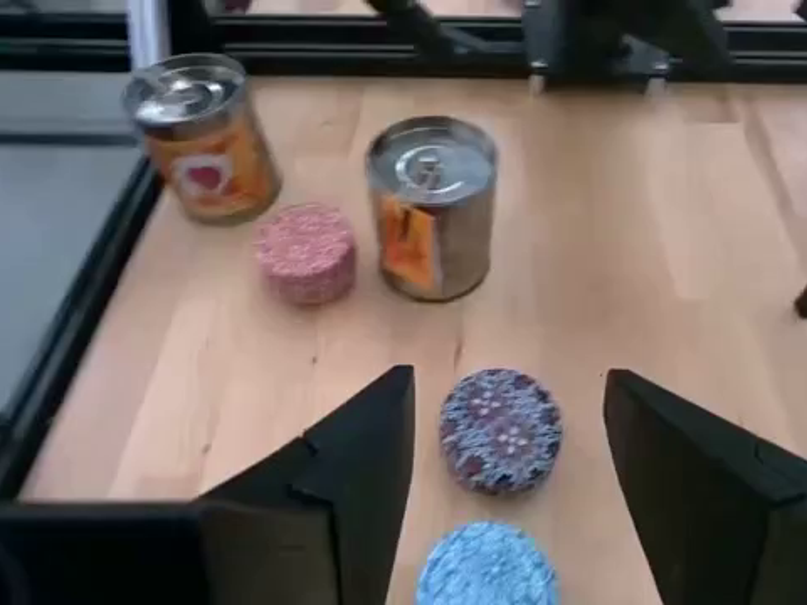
would 5 inches of forward travel leave the gripper short of the pink patterned holder located at (x=305, y=241)
Answer yes or no.
Answer:
yes
Would you say the pink patterned holder located at (x=305, y=241) is left or right of the gripper?
Answer:
left
Please check if the fingers are aligned to the purple-speckled holder located at (x=503, y=431) within 1.9 inches. Answer yes or no.
Answer:
no
